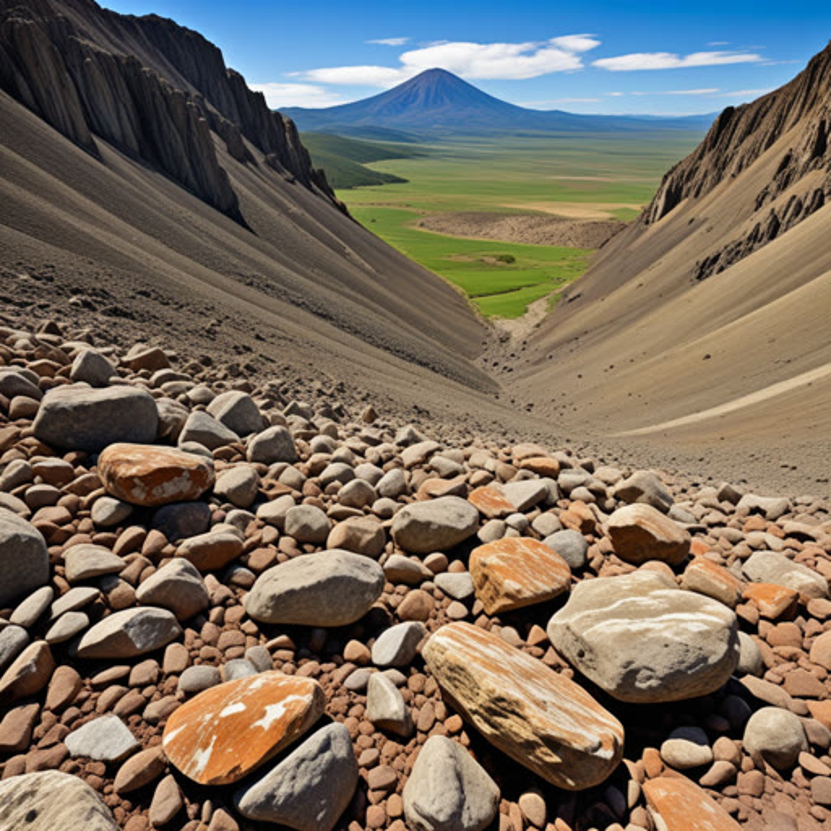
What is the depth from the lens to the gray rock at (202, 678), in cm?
392.6
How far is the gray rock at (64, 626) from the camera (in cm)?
397.5
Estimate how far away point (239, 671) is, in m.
4.053
